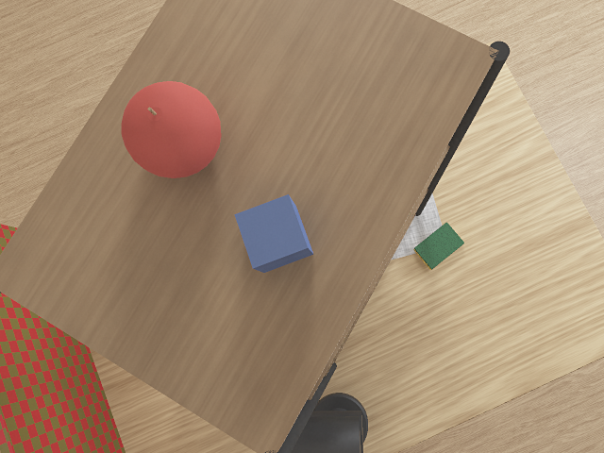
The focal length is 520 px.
<question>What's the depth of the block at (274,234) in this frame (m)? No need to be exact.</question>
<answer>0.41 metres</answer>
<question>Can you estimate how far the sponge at (438,245) is from pixel (323,78) (m)? No need to be exact.</question>
<answer>0.77 metres</answer>
<question>Of the two, pixel (330,47) and the sponge at (438,245), which one is farther back?</question>
<answer>The sponge at (438,245)</answer>
